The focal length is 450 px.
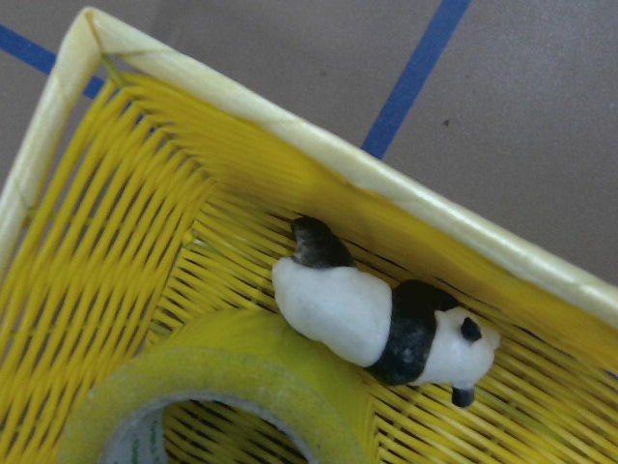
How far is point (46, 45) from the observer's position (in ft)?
0.657

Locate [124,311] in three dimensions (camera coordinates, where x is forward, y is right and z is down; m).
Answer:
(0.183, -0.076, 0.033)

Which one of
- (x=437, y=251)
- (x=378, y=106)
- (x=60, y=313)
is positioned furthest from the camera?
(x=378, y=106)

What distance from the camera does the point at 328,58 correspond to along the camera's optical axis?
18.6cm

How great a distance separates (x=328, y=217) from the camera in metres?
0.165

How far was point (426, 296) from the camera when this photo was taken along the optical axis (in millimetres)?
157

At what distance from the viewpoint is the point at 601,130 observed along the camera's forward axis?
176 millimetres

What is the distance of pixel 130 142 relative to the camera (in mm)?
152

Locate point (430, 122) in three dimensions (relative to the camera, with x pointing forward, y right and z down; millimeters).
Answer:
(183, 50, -44)

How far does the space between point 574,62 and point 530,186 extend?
51mm

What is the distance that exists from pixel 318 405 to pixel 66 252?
99 mm

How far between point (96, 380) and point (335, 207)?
0.417 feet

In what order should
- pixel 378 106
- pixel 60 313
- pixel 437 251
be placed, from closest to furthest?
pixel 437 251, pixel 60 313, pixel 378 106

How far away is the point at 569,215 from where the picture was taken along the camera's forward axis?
18.0cm

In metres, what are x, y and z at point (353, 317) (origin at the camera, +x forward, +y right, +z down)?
(0.143, 0.014, 0.028)

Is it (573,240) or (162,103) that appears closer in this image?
(162,103)

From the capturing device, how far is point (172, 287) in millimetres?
196

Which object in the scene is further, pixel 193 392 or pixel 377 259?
pixel 377 259

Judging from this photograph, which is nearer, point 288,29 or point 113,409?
point 113,409

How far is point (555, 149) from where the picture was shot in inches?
7.02

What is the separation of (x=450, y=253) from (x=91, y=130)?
0.389ft

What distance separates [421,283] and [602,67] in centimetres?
11.1

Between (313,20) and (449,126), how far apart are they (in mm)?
71
